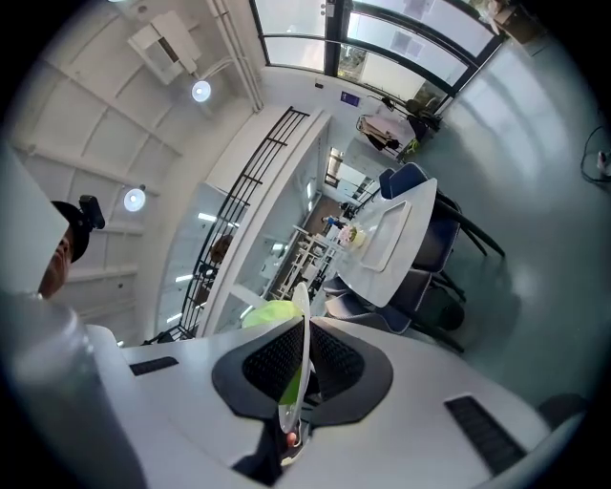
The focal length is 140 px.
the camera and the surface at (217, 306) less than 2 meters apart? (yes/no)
No.
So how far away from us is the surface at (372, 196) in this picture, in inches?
217.4 inches.
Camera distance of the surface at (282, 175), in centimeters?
319.7 centimeters.
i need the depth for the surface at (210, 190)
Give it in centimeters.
417.9 centimeters.
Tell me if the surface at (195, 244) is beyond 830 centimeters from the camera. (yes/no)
No.
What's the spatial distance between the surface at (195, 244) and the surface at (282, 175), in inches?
184.2 inches.
